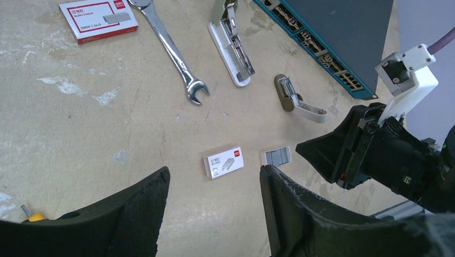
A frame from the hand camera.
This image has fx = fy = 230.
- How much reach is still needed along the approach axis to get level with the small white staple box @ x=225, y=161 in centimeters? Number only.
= 10.2
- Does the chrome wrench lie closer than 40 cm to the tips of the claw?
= Yes
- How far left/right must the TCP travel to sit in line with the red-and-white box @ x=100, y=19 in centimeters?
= left 13.6
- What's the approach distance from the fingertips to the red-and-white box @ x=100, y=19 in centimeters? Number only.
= 17.8
